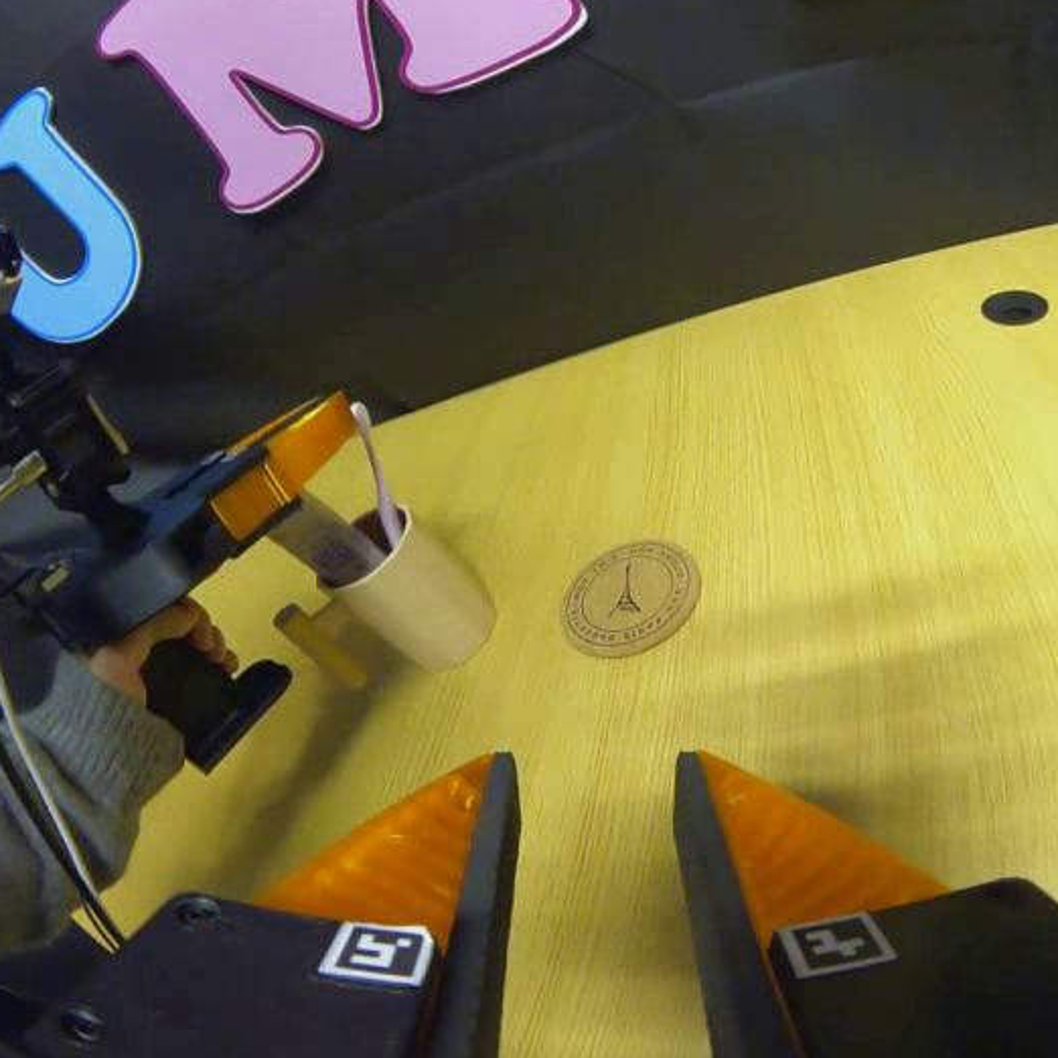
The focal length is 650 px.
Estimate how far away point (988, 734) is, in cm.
21.3
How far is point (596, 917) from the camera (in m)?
0.228
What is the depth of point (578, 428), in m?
0.568
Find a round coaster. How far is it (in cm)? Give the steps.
Location: (635, 590)
Endpoints: (564, 632), (697, 565)
Apparent size = √((697 − 564)² + (632 − 565)²) = 149 px
Physical size ≈ 9.1 cm
Distance from the camera = focal length × physical size / apparent size = 650 × 9.1 / 149 = 39.7 cm
